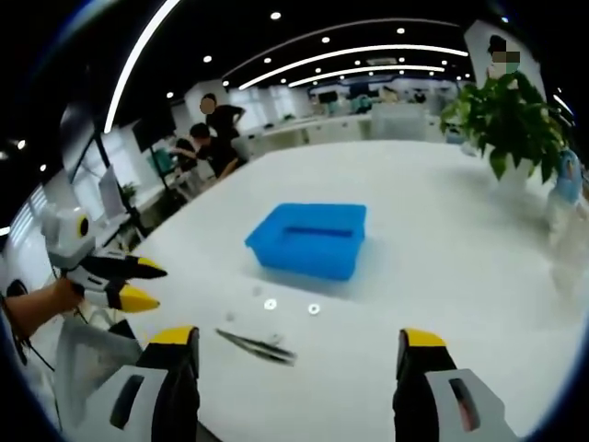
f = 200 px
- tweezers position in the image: 259,345
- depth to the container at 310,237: 35.4 centimetres
